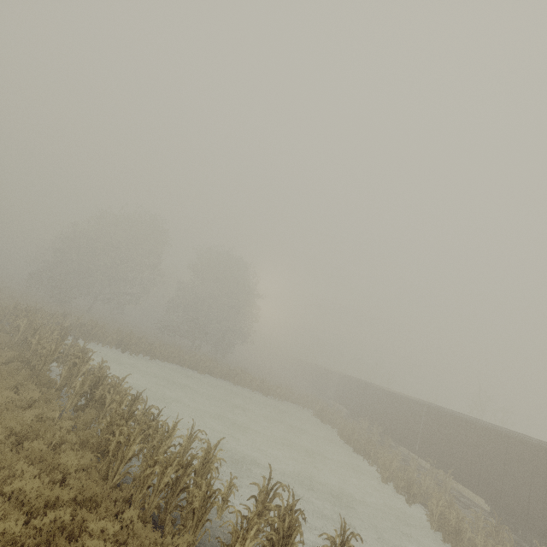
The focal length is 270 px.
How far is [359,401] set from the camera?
30.6 meters

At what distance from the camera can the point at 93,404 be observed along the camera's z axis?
10922mm

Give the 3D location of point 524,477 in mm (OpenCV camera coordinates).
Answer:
(12160, 9881, 13258)

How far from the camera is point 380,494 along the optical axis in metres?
16.0

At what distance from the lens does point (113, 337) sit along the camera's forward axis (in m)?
27.2

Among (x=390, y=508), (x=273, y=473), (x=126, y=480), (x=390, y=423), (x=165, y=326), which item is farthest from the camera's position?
(x=165, y=326)

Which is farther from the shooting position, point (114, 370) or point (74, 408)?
point (114, 370)

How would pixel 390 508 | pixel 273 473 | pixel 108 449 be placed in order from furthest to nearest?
pixel 390 508 → pixel 273 473 → pixel 108 449

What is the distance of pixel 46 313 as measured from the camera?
74.0ft

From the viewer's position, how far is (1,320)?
19.7 m

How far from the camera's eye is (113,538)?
5.76m

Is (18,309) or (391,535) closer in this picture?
(391,535)

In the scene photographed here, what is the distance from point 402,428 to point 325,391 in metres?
19.5

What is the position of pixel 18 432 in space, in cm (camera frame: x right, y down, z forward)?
(-728, 455, 781)

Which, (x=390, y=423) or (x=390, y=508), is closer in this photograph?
(x=390, y=508)

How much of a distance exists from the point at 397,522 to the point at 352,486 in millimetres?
2882
